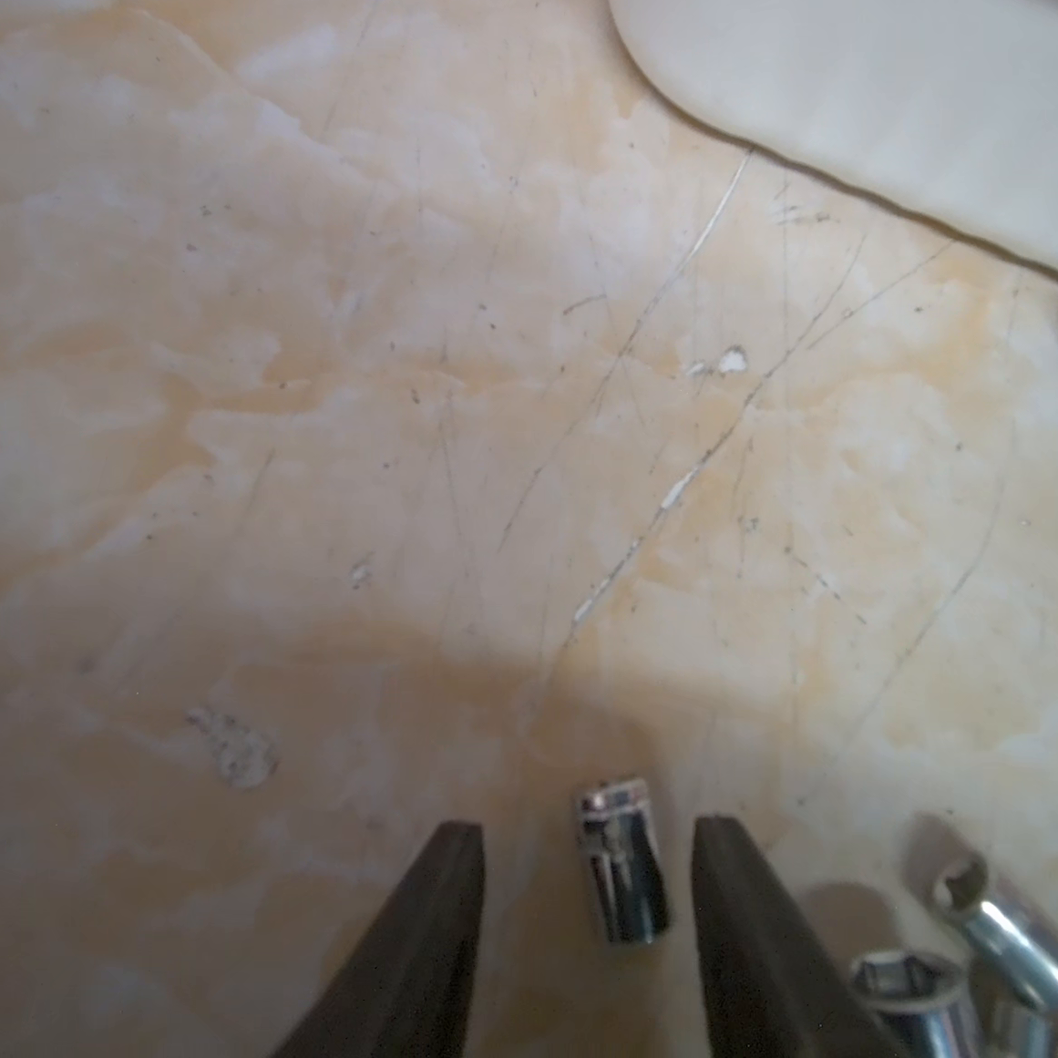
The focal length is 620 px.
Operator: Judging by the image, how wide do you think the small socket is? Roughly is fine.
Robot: 1 cm
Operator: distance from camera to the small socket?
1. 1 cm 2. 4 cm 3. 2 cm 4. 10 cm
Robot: 4
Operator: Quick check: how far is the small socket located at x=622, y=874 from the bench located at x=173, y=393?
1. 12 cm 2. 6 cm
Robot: 1
